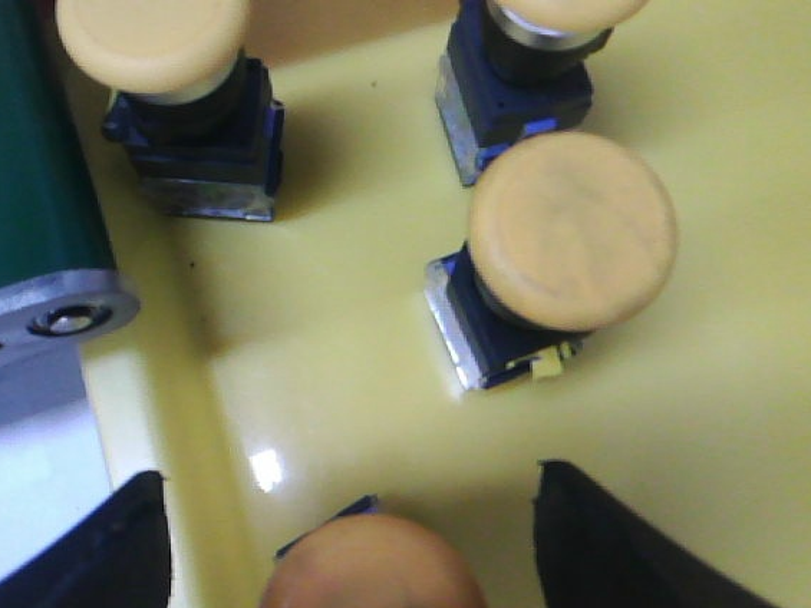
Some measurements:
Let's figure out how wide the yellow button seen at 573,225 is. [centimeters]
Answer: ~3.7 centimeters
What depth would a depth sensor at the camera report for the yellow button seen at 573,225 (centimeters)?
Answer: ~12.9 centimeters
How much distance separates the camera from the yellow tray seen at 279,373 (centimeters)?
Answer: ~19.8 centimeters
